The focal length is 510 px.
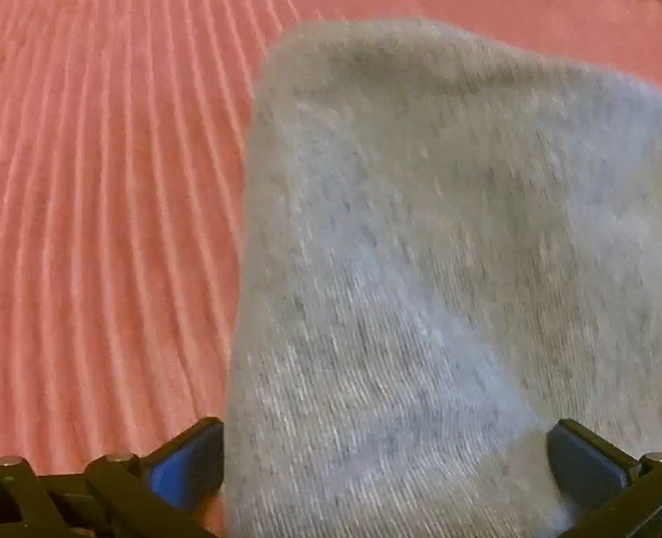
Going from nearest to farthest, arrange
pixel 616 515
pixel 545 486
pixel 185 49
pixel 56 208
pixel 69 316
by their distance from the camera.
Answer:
pixel 616 515
pixel 545 486
pixel 69 316
pixel 56 208
pixel 185 49

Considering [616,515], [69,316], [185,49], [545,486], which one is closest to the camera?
[616,515]

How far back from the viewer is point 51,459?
119 mm

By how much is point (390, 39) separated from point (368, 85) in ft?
0.072

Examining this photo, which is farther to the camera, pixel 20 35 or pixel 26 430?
pixel 20 35

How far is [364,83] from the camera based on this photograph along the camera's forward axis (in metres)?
0.168

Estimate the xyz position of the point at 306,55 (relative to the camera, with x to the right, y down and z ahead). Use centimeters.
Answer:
(-1.0, -7.7, 17.3)

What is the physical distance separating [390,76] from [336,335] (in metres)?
0.096

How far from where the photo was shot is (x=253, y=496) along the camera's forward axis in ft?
0.337

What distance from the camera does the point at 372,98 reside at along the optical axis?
16.5 cm

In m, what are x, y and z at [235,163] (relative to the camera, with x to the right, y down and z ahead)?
(-0.037, -0.041, 0.192)

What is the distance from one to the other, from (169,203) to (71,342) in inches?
2.44

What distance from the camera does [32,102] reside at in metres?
0.219

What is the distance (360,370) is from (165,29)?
23.7cm

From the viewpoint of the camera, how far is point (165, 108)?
8.29 inches

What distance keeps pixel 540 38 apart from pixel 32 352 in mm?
355

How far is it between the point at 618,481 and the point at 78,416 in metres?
0.138

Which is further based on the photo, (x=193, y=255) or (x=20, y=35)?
(x=20, y=35)

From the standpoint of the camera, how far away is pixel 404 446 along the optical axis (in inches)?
4.36

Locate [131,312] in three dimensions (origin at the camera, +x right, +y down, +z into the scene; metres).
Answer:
(-0.063, 0.012, 0.150)

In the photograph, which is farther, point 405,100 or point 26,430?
point 405,100

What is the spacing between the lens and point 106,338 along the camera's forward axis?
14.4 cm

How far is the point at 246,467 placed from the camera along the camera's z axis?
0.107m
